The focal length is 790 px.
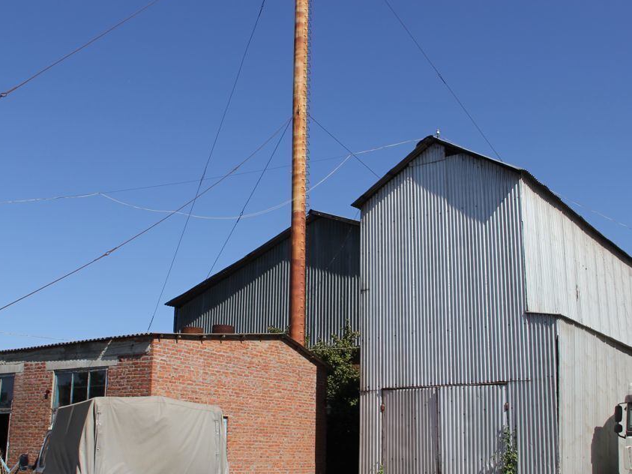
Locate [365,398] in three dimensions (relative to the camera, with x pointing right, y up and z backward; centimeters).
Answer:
(139, -454, -2226)

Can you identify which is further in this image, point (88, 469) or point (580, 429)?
point (580, 429)

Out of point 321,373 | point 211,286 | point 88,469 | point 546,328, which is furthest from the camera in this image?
point 211,286

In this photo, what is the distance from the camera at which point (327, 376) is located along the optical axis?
2483cm

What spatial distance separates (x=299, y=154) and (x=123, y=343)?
8649 millimetres

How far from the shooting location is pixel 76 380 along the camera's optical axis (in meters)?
20.4

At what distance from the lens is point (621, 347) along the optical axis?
2330cm

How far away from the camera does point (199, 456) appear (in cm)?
1276

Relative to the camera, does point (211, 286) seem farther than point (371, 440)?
Yes

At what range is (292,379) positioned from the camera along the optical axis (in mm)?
21822

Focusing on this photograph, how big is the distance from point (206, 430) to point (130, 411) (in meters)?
1.36

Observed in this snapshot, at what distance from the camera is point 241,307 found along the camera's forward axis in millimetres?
29861

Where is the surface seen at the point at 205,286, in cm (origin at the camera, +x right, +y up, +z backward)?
(-433, -193, -3124)

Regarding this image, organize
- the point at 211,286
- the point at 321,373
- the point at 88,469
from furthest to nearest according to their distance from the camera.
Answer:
the point at 211,286 → the point at 321,373 → the point at 88,469

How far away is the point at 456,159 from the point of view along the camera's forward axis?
2199 cm

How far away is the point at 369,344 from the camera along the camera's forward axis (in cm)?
2250

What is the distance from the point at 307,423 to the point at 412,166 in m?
7.90

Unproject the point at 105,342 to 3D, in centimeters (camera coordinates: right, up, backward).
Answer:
(-522, -261, -1975)

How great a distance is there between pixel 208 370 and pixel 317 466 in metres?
5.15

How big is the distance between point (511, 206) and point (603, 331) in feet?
23.0

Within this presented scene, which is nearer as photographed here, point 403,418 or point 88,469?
point 88,469

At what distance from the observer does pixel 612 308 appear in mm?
26265

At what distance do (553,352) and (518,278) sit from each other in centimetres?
210
